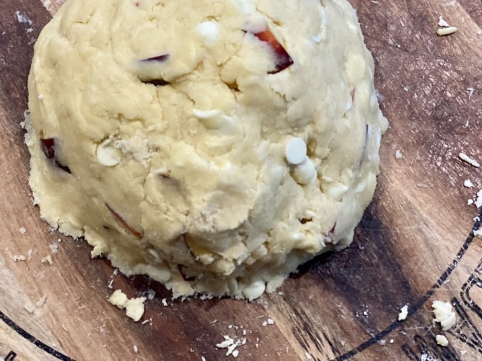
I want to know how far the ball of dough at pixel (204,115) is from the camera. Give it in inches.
13.0 in
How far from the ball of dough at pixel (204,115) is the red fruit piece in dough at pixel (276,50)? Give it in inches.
1.6 in
